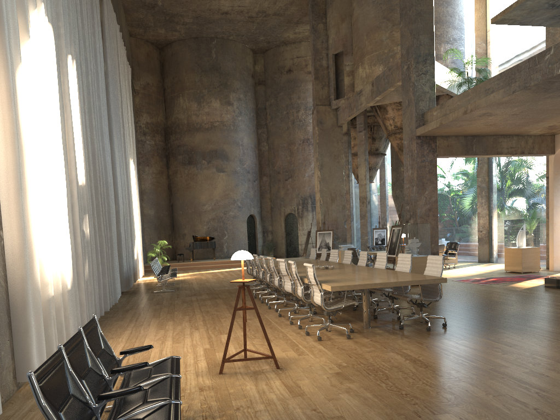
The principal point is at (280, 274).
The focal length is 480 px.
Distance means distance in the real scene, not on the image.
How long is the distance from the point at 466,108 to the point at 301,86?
16740 millimetres

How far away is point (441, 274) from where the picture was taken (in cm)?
675

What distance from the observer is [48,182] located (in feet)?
18.9

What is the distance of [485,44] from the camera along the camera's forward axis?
1745cm

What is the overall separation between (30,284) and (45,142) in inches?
72.5

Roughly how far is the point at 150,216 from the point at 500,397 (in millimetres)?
22808

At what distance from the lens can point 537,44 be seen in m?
39.4

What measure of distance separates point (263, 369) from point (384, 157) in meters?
20.5

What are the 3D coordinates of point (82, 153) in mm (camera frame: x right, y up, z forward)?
(-3283, 2025, 8002)

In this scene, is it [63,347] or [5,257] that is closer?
[63,347]

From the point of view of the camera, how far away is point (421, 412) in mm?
3752

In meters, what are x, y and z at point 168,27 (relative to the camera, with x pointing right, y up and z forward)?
(-5.33, 11.82, 22.91)

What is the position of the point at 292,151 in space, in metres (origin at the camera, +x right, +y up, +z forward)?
(0.70, 6.71, 26.06)

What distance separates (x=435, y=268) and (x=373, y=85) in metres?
10.8

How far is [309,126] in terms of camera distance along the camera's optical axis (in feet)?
84.5

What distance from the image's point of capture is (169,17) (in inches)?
863

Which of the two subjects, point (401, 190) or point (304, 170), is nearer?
point (401, 190)

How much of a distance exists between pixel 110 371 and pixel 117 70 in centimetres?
1424

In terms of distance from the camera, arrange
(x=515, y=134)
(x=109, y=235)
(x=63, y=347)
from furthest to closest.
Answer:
(x=515, y=134) > (x=109, y=235) > (x=63, y=347)

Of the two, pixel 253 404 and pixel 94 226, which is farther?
pixel 94 226

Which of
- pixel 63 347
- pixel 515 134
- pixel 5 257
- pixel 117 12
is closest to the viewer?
pixel 63 347

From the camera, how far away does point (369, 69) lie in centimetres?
1647

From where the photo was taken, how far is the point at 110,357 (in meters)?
3.95
